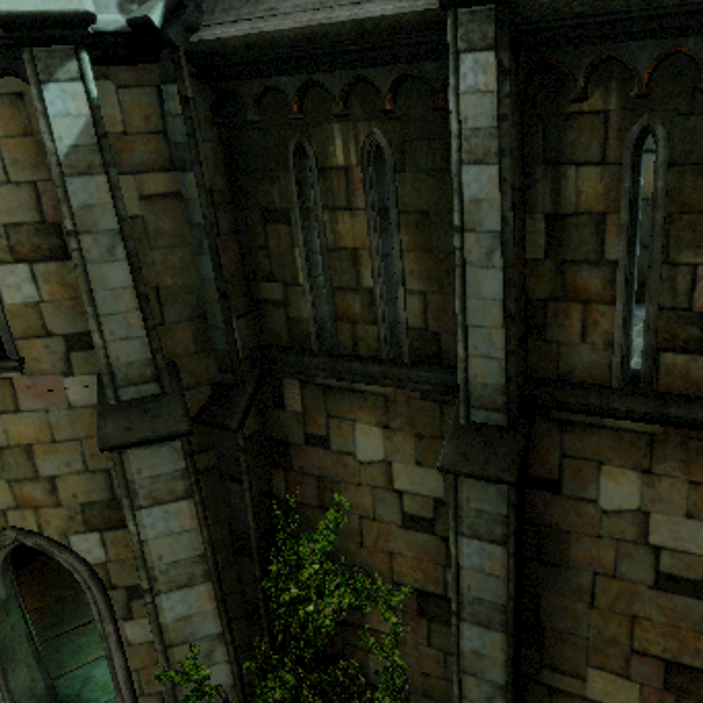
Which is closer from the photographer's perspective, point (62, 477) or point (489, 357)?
point (489, 357)

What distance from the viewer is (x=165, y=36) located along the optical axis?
7152mm

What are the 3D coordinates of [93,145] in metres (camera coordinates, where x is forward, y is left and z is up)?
(7.34, 2.63, 2.13)

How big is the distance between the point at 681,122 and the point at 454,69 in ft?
6.52

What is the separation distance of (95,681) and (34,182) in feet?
28.0

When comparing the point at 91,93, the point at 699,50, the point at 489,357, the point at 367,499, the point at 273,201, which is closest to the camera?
the point at 699,50

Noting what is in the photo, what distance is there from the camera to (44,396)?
27.7ft

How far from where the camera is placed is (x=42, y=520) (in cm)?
889

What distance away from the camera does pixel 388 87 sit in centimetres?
661

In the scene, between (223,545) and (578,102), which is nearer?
(578,102)

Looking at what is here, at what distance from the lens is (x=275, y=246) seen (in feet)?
26.7

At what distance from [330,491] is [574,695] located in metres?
3.92

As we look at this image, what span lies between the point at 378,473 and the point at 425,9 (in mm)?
5149

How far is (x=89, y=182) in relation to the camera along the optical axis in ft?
24.4

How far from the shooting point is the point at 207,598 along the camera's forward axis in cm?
872

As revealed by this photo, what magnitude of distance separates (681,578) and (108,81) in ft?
26.3

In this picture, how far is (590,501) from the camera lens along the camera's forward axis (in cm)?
681

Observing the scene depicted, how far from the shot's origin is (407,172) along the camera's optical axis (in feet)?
22.6

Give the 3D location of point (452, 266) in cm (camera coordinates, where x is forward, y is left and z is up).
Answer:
(695, -111, 88)

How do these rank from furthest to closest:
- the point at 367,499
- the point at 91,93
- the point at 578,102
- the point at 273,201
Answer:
the point at 367,499 > the point at 273,201 > the point at 91,93 > the point at 578,102

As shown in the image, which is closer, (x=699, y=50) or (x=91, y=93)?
(x=699, y=50)

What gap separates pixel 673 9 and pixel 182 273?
19.2 ft

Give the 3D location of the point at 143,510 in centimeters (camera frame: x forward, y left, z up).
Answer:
(834, 248, -196)
